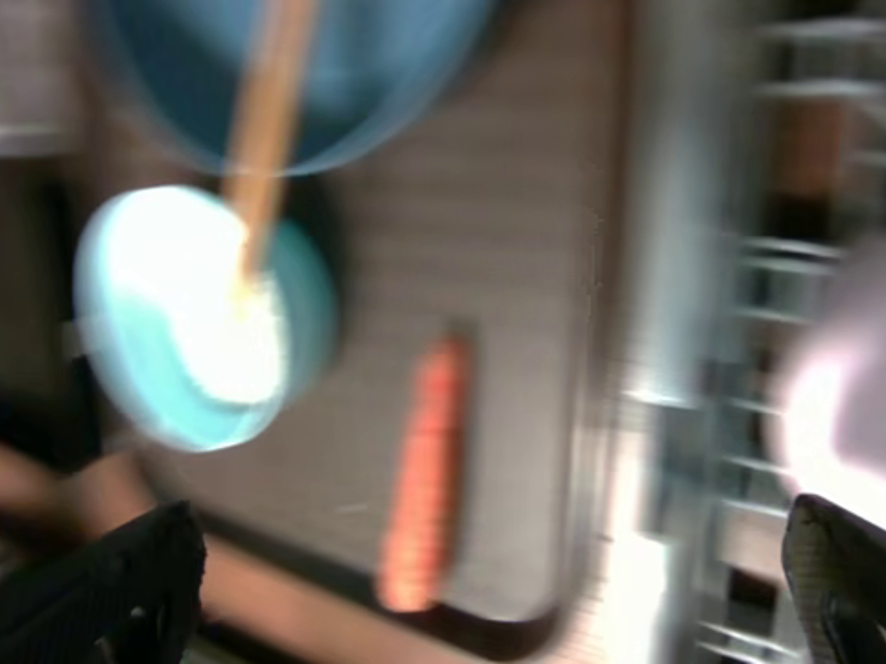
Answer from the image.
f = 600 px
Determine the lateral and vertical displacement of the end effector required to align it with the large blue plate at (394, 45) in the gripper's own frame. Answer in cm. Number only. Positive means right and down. [-3.5, -7.5]
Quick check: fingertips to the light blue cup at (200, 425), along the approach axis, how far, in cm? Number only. 17.9
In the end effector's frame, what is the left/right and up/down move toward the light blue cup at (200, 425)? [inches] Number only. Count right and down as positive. [-5.6, 3.8]
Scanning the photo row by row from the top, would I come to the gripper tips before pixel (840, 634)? yes
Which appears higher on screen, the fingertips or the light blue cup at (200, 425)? the light blue cup at (200, 425)
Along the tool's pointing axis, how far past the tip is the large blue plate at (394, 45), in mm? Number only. 189
